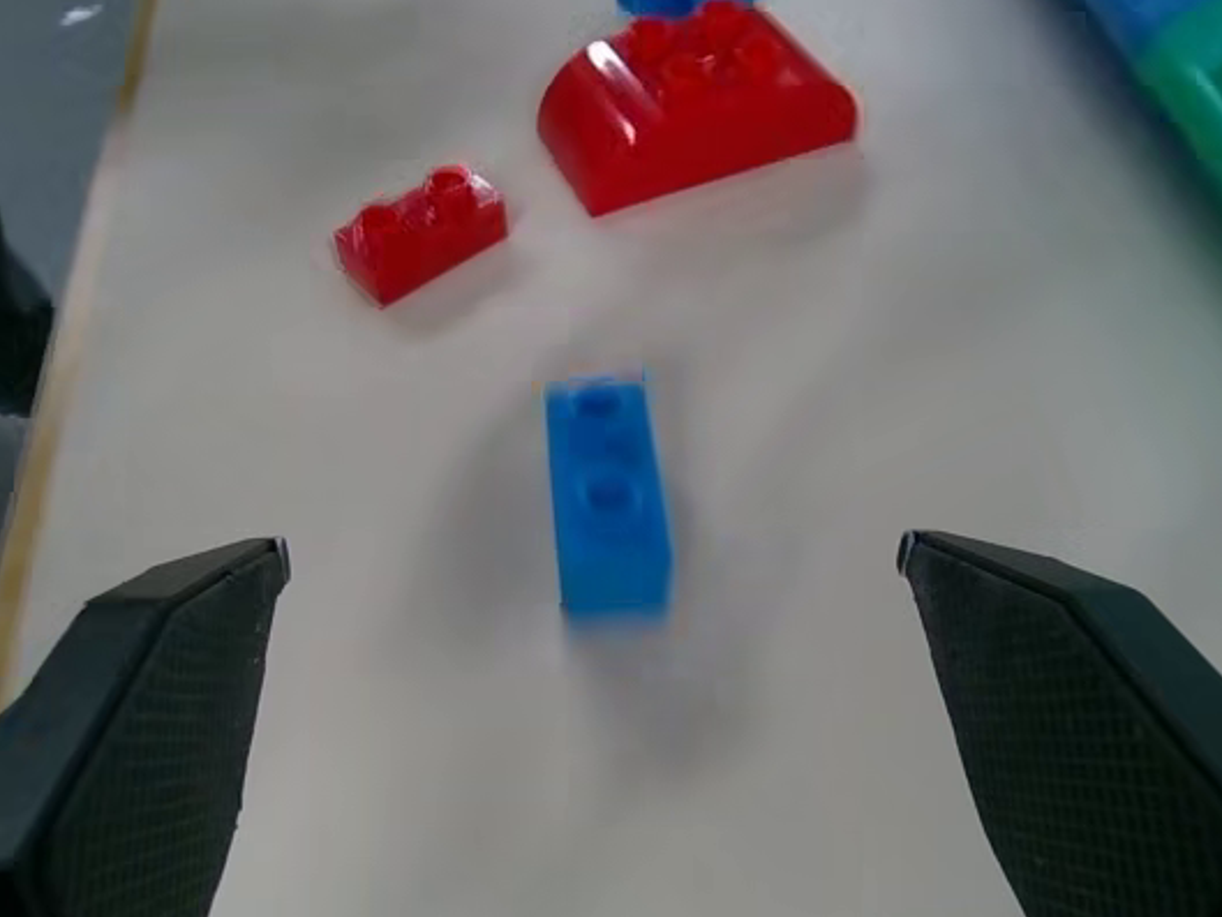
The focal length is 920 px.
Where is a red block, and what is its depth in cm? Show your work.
Position in the image: (664, 109)
Edges: (543, 139), (811, 60)
Apparent span = sqrt((811 - 543)**2 + (139 - 60)**2) = 279 px
Physical span ~ 6.3 cm
Depth = focal length * physical span / apparent span = 920 * 6.3 / 279 = 20.8 cm
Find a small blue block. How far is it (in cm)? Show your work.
Position in the image: (611, 527)
Edges: (598, 378), (619, 613)
Apparent span = sqrt((619 - 598)**2 + (613 - 378)**2) = 236 px
Physical span ~ 4.0 cm
Depth = focal length * physical span / apparent span = 920 * 4.0 / 236 = 15.6 cm
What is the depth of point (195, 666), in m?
0.076
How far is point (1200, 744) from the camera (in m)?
0.061
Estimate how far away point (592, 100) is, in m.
0.199
